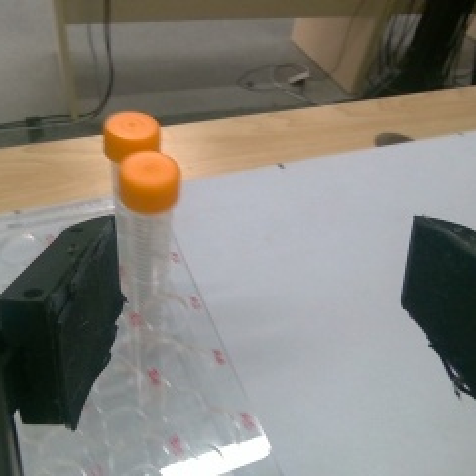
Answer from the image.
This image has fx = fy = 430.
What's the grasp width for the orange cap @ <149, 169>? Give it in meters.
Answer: About 0.019 meters
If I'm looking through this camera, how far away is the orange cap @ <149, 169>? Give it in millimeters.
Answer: About 142 millimeters
